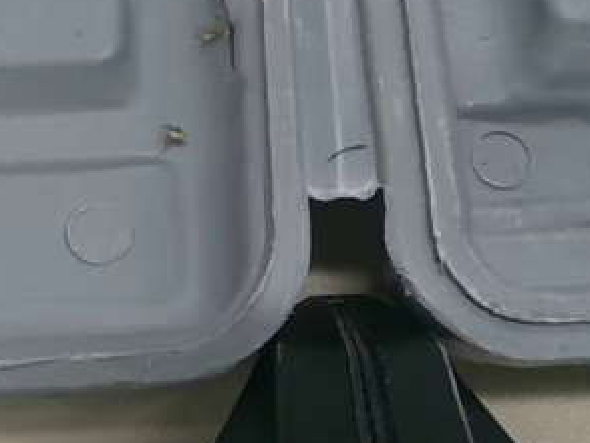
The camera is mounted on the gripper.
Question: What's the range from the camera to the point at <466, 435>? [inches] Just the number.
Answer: 2.6

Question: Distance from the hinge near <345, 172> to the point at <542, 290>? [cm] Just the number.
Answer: 2.5

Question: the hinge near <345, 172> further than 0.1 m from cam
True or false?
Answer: false

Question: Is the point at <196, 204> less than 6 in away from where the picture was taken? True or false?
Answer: true

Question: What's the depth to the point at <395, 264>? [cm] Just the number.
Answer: 8.2

